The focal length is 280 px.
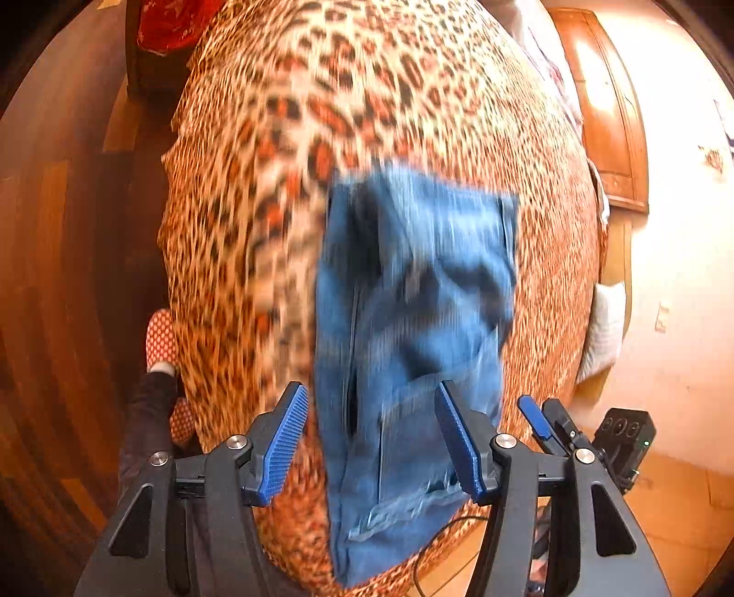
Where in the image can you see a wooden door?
[606,115]

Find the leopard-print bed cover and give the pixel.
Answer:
[285,138]

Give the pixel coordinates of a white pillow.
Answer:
(606, 331)

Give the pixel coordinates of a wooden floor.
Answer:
(60, 276)

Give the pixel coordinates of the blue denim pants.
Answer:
(413, 331)

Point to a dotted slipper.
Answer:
[161, 340]

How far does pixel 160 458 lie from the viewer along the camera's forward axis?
6.2 centimetres
